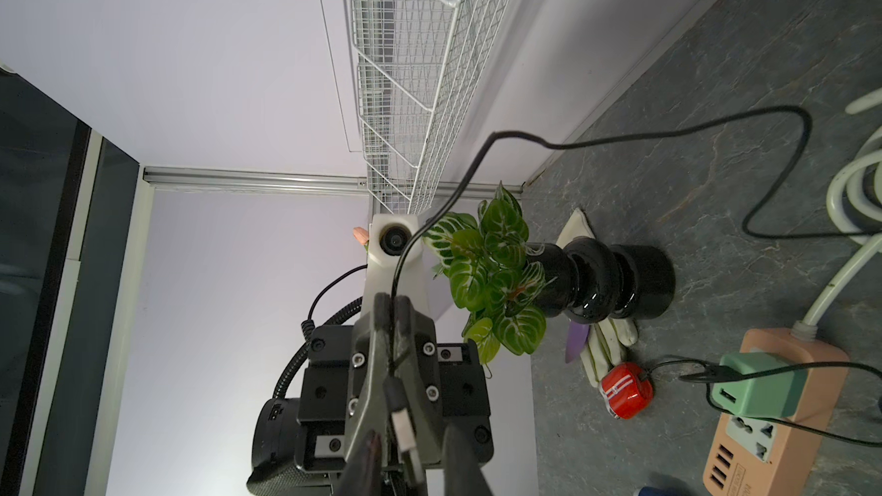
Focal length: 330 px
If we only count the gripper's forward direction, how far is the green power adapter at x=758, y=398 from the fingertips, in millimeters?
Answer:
About 118 millimeters
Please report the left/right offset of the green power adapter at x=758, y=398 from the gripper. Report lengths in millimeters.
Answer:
Right: 257 millimeters
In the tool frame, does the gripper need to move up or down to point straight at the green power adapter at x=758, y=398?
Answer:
Down
